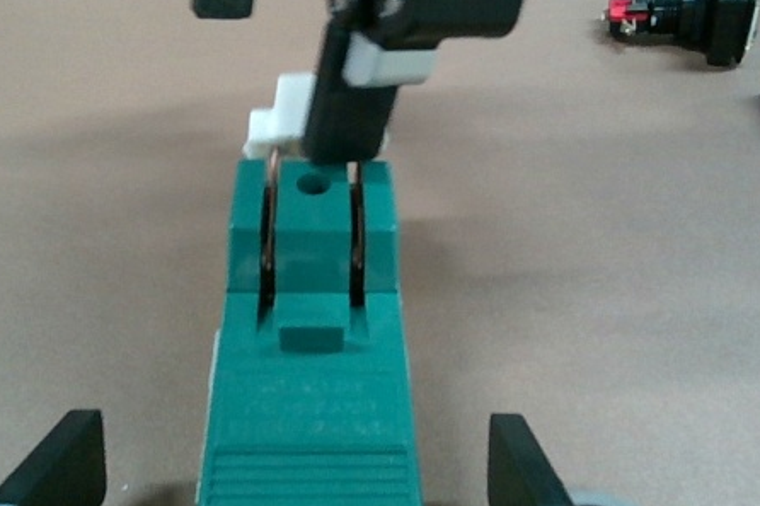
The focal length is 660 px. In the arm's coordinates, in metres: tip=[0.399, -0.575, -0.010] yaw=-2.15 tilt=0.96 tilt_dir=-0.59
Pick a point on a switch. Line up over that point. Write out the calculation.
Switch: pixel (312, 418)
Spot straight below the gripper: (296, 451)
Offset right in the picture ~ 0.006 m
Offset up in the picture ~ -0.011 m (measured parallel to the ground, though from here the point appears above the landing spot)
Picture right, in the arm's axes = (cos(yaw), sin(yaw)) = (cos(-2.15), sin(-2.15)) = (-0.547, -0.837)
Picture up, in the arm's axes = (-sin(yaw), cos(yaw)) = (0.837, -0.547)
Move = offset right * picture right + offset up * picture up = 0.006 * (-0.547, -0.837) + (-0.011) * (0.837, -0.547) = (-0.012, 0.001) m
New position = tip + move = (0.399, -0.575) + (-0.012, 0.001) = (0.387, -0.574) m
Distance to move = sqrt((-0.012)**2 + 0.001**2) = 0.012 m
Lined up to begin with (within 0.02 m)? 0.012 < 0.02, so yes
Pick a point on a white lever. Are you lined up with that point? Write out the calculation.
White lever: pixel (282, 118)
Spot straight below the gripper: (296, 451)
Offset right in the picture ~ -0.003 m
Offset up in the picture ~ 0.069 m
Picture right, in the arm's axes = (cos(yaw), sin(yaw)) = (cos(-2.15), sin(-2.15)) = (-0.547, -0.837)
Picture up, in the arm's axes = (-sin(yaw), cos(yaw)) = (0.837, -0.547)
Move = offset right * picture right + offset up * picture up = -0.003 * (-0.547, -0.837) + 0.069 * (0.837, -0.547) = (0.059, -0.035) m
New position = tip + move = (0.399, -0.575) + (0.059, -0.035) = (0.458, -0.610) m
Distance to move = sqrt(0.059**2 + (-0.035)**2) = 0.069 m
Lined up (within 0.02 m)? 0.069 >= 0.02, so no
